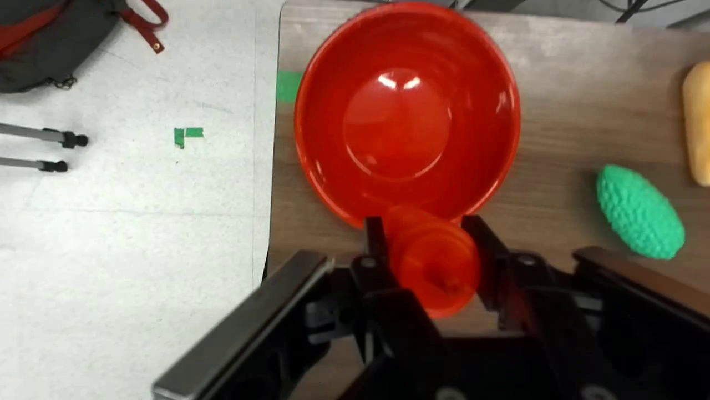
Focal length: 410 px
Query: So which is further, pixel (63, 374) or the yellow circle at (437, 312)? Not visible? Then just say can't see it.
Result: can't see it
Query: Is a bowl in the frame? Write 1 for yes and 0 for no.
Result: 1
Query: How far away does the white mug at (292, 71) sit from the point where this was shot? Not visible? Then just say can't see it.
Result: can't see it
